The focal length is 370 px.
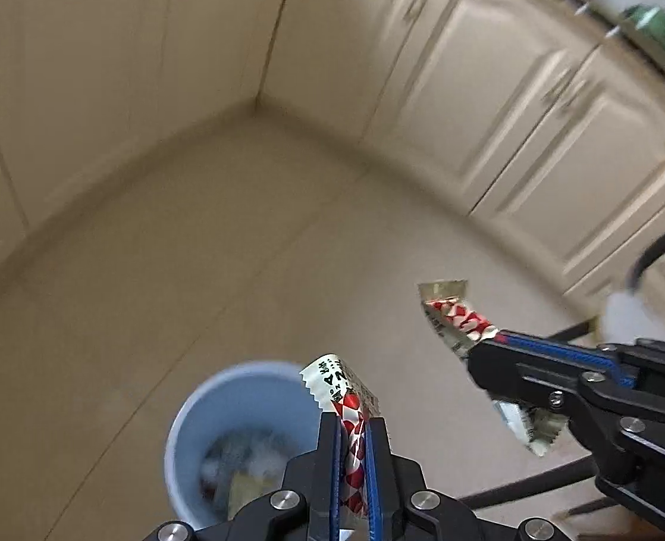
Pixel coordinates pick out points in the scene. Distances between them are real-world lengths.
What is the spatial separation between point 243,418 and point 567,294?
125.3 cm

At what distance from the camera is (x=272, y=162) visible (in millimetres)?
1078

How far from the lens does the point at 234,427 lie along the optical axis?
0.185 meters

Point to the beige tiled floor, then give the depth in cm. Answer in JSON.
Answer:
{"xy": [171, 274], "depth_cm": 78.0}

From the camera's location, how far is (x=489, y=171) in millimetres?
1041

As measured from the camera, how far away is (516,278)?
110.9 cm

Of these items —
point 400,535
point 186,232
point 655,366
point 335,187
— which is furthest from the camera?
point 335,187

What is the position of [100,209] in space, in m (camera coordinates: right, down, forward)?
(-0.587, -0.176, 0.816)

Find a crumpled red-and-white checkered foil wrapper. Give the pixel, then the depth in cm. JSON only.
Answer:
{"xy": [343, 393], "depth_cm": 13.5}

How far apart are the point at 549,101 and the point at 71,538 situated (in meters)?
1.439

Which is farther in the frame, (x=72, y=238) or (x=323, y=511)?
(x=72, y=238)

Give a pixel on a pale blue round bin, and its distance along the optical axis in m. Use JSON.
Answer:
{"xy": [230, 410], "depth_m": 0.190}

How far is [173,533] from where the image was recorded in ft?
0.191

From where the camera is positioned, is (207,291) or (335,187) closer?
(207,291)

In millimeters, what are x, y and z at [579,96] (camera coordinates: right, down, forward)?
(619, -482, 740)

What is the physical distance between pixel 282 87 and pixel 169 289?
860 mm

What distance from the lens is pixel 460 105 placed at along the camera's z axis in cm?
96.1

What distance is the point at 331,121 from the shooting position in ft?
4.060

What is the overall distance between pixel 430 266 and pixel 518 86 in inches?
22.59

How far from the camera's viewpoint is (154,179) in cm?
91.9
